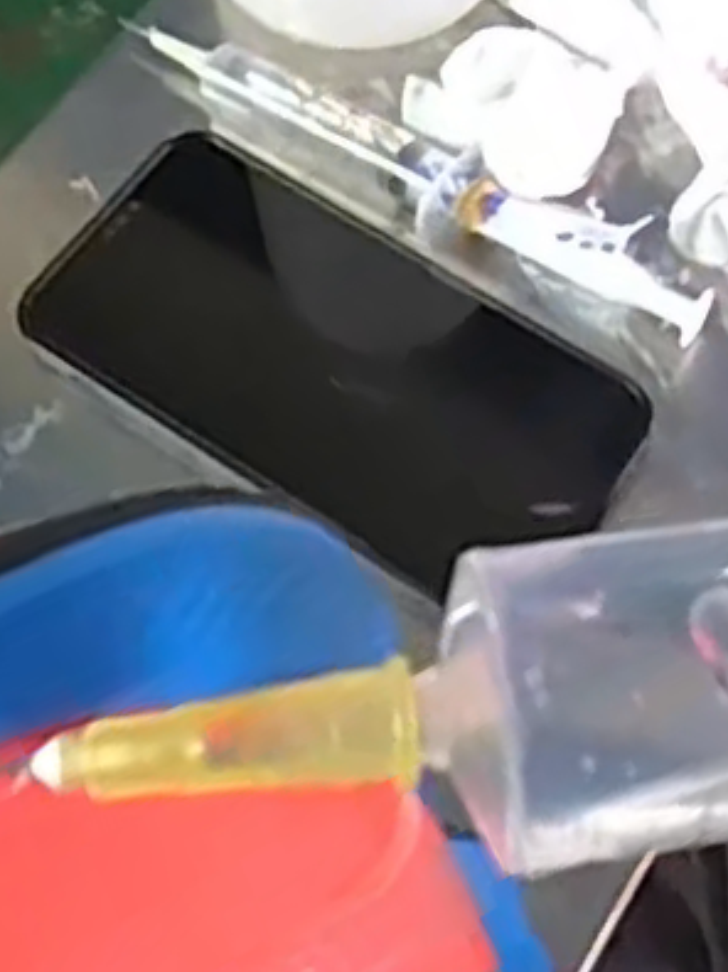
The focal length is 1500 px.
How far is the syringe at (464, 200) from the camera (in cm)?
38.5
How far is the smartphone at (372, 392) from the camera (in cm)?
36.4
